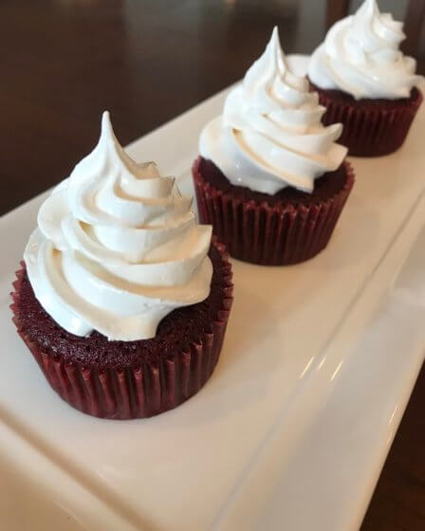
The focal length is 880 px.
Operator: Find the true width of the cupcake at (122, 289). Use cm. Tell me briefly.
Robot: The estimated width of the cupcake at (122, 289) is 6.6 centimetres.
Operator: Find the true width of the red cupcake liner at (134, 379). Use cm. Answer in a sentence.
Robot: The estimated width of the red cupcake liner at (134, 379) is 6.1 centimetres.
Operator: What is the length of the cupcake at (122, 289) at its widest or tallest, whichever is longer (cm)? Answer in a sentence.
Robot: Measured end to end, the cupcake at (122, 289) is approximately 9.3 centimetres.
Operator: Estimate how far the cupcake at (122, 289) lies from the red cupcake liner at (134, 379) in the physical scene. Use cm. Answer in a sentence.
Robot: Measured in 3D, the distance from the red cupcake liner at (134, 379) to the cupcake at (122, 289) is 3.0 centimetres.
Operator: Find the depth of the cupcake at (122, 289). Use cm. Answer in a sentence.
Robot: From the viewpoint of this photo, the cupcake at (122, 289) is 25.7 centimetres away.
